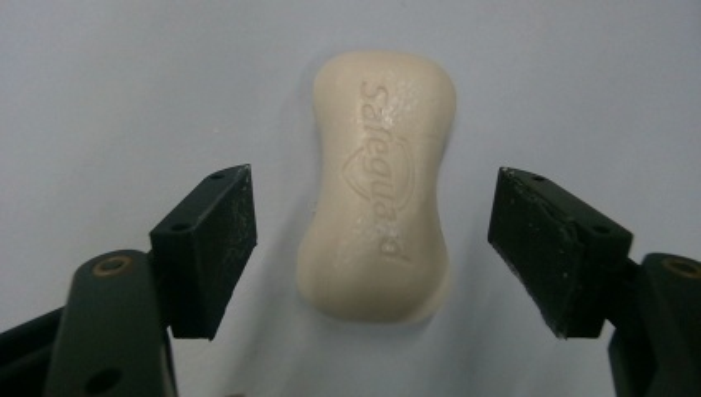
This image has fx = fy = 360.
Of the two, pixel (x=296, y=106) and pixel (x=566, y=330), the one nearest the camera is pixel (x=566, y=330).
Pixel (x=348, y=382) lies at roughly 13.3 cm from the camera.
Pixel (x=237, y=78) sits 14.7 cm from the camera.
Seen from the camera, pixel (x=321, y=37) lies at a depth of 15.0 cm.
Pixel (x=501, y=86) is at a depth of 15.1 cm.
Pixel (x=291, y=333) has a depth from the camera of 13.4 cm.
